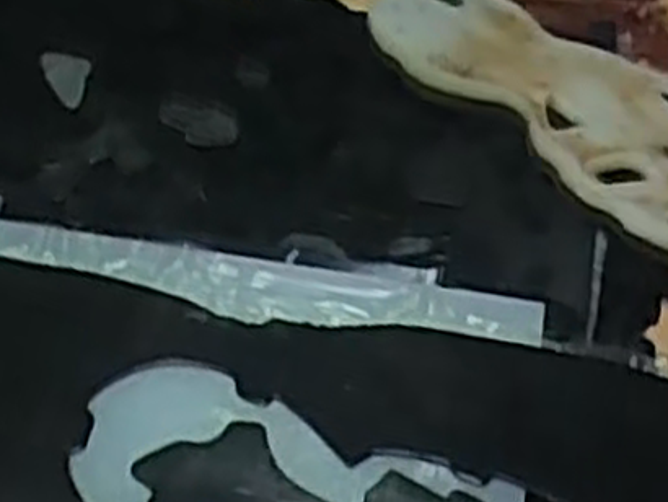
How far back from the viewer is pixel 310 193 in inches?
23.68

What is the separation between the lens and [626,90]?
622mm

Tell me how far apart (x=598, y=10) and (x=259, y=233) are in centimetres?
27.3

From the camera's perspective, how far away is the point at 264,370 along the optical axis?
0.469m

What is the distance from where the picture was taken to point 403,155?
0.619 m

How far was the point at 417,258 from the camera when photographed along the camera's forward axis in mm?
575

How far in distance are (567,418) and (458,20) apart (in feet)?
0.892

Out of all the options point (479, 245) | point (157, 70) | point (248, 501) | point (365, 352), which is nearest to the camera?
point (248, 501)

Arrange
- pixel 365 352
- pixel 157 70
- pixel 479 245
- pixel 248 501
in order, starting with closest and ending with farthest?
1. pixel 248 501
2. pixel 365 352
3. pixel 479 245
4. pixel 157 70

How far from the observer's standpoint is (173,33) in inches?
26.38

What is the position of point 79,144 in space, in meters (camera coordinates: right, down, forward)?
(-0.125, -0.052, 0.621)

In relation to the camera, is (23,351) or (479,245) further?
(479,245)

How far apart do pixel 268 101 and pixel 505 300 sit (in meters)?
0.193

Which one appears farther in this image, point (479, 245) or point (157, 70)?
point (157, 70)

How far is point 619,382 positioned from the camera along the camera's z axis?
475 millimetres

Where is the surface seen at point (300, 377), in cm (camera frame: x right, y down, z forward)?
(-1.2, 4.7, 46.5)

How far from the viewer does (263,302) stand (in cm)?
49.7

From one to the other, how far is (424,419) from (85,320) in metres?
0.136

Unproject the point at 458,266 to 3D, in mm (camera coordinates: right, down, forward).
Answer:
(58, 7, 573)

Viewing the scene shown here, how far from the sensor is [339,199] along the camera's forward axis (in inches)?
23.64

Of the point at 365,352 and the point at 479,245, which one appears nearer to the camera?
the point at 365,352

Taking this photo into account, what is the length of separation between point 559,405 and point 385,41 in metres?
0.255

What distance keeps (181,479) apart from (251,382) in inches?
1.89
